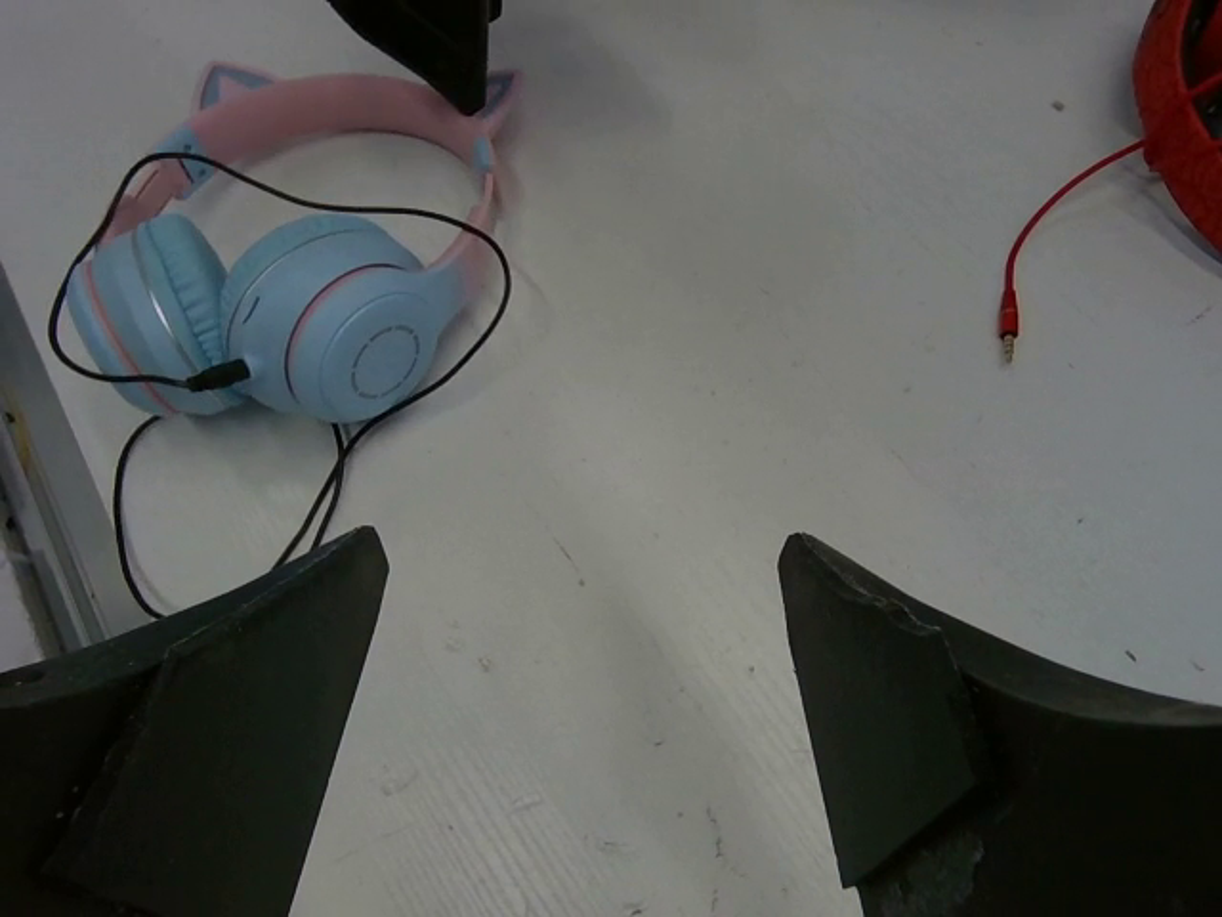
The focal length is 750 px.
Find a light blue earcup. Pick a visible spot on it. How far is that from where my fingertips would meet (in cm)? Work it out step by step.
Where the fingertips would meet: at (579, 553), depth ~ 14.9 cm
Light blue earcup: at (333, 314), depth ~ 27.6 cm
Ahead = object depth - fingertip depth = 27.6 - 14.9 = 12.7 cm
Right of the fingertips ~ -9.7 cm
Down from the fingertips ~ -7.4 cm
Distance = sqrt(ahead**2 + right**2 + down**2) = sqrt(12.7**2 + (-9.7)**2 + (-7.4)**2) = 17.6 cm
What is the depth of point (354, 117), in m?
0.398
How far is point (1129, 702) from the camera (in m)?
0.069
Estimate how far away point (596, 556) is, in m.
0.300
